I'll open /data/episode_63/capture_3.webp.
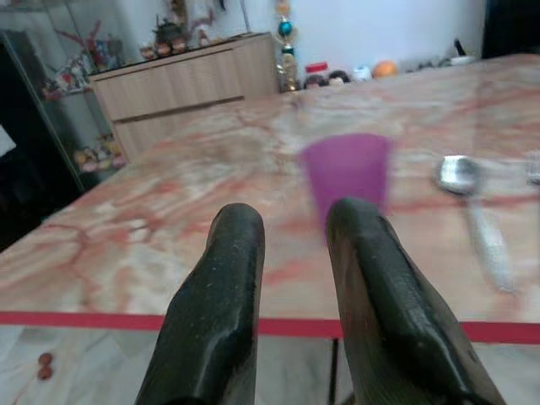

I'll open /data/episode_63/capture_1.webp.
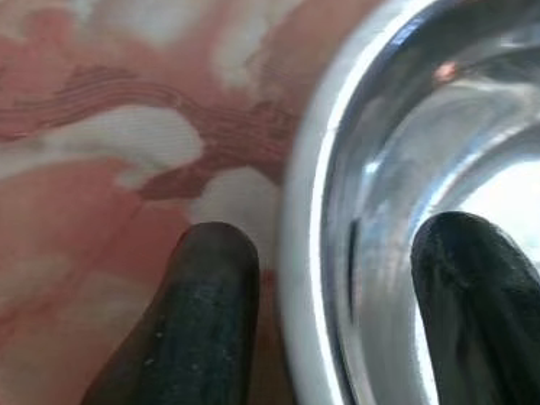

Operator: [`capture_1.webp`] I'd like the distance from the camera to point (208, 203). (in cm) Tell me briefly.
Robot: Approximately 13.3 cm.
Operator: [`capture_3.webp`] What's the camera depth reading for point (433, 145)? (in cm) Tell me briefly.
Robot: Approximately 44.6 cm.
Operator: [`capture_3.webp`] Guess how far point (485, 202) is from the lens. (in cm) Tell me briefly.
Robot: Maybe 30.5 cm.
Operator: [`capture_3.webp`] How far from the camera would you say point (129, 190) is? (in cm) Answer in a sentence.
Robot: I'd say 52.7 cm.
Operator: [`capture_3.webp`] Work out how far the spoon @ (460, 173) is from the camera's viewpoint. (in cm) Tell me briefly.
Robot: Roughly 33.3 cm.
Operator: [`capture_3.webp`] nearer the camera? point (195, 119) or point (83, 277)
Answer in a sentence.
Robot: I'd say point (83, 277).
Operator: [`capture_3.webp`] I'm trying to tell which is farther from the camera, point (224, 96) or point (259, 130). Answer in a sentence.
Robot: Point (224, 96), it's more distant.
